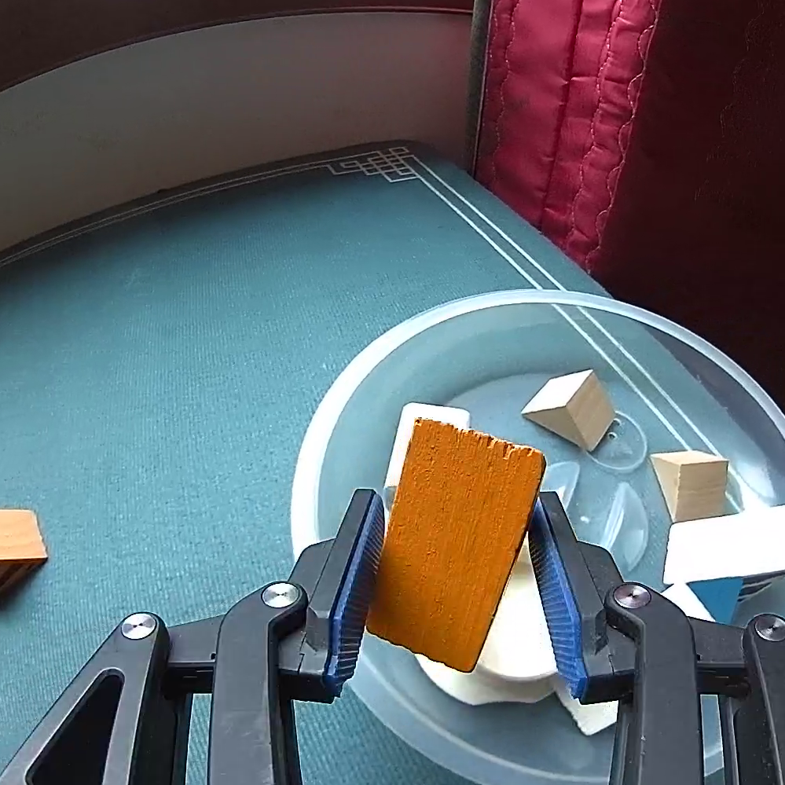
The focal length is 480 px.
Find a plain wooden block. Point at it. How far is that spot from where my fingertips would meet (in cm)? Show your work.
Where the fingertips would meet: at (451, 503), depth ≈ 13.1 cm
Plain wooden block: at (571, 407), depth ≈ 21.2 cm
Forward = object depth - fingertip depth = 21.2 - 13.1 = 8.1 cm
Right of the fingertips ≈ 5.3 cm
Down from the fingertips ≈ -2.1 cm
Total distance = sqrt(forward^2 + right^2 + down^2) = sqrt(8.1^2 + 5.3^2 + (-2.1)^2) = 9.9 cm
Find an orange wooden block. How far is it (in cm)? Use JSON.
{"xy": [467, 489], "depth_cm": 9.9}
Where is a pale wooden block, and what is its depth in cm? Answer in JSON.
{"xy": [759, 541], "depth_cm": 15.6}
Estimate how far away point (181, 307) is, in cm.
26.3
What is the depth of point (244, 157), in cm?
39.3
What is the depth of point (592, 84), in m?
0.257
